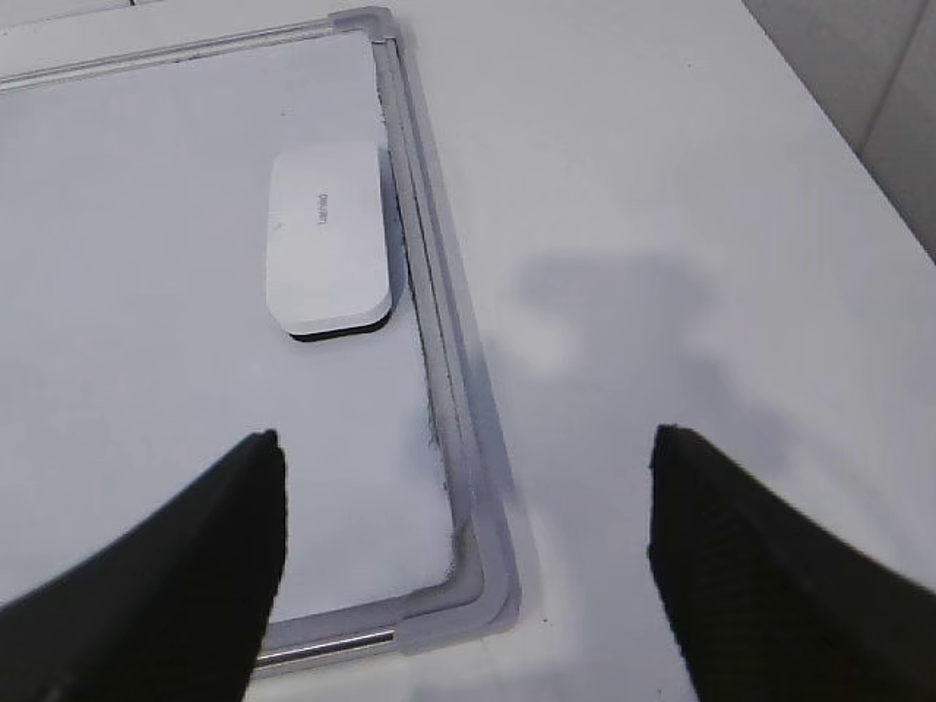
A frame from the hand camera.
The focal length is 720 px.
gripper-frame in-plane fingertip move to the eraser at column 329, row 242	2.6 inches to the left / 1.7 inches down
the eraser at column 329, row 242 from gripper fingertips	10.8 inches
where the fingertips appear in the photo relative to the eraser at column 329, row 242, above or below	below
